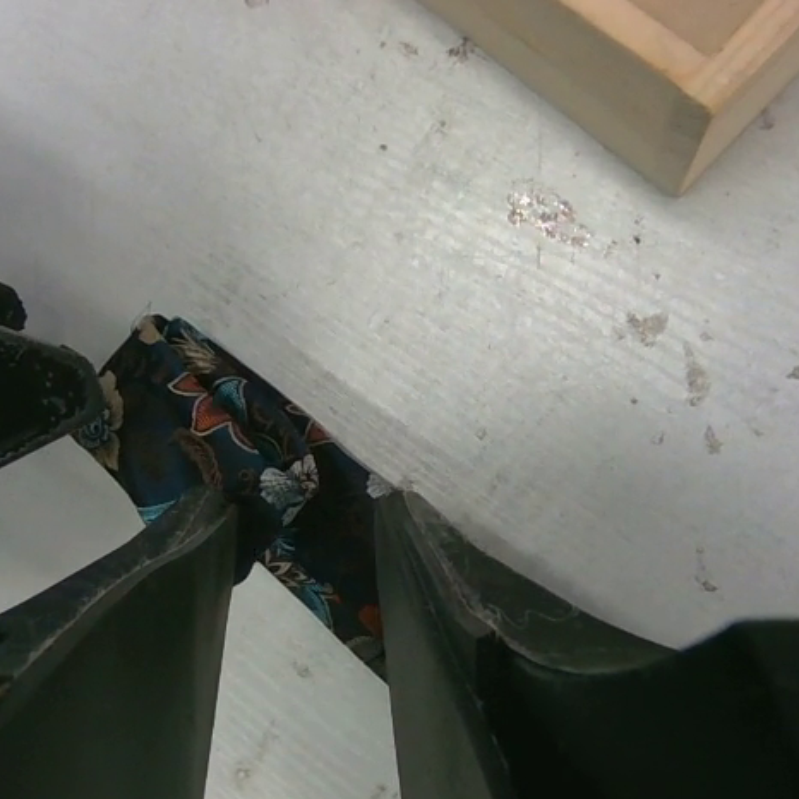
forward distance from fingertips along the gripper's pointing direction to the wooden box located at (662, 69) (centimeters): 3.7
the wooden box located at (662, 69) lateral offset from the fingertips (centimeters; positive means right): +5.9
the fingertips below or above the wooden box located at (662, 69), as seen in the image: below
